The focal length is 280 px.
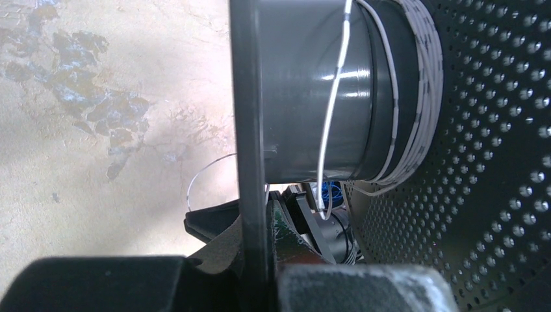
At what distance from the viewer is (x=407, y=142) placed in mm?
106

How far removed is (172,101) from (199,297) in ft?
1.33

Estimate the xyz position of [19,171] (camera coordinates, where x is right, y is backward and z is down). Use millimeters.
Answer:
(-233, -247, 11)

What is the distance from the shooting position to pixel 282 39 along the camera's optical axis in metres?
0.10

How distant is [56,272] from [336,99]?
0.293ft

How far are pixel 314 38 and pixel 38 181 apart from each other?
293 millimetres

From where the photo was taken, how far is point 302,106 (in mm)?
98

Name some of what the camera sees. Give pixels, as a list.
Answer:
- cable (330,110)

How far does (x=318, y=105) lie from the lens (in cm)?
10.0

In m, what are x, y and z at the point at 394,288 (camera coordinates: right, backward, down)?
(0.013, -0.031, 0.015)

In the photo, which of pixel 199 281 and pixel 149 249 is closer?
pixel 199 281

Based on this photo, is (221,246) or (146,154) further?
(146,154)

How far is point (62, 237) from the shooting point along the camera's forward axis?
0.27m

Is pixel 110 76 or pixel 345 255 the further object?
pixel 110 76

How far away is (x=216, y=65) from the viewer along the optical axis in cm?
50.5

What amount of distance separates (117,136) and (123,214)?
3.61 inches

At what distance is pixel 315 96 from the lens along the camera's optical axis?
9.9cm

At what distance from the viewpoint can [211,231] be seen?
24.0 cm
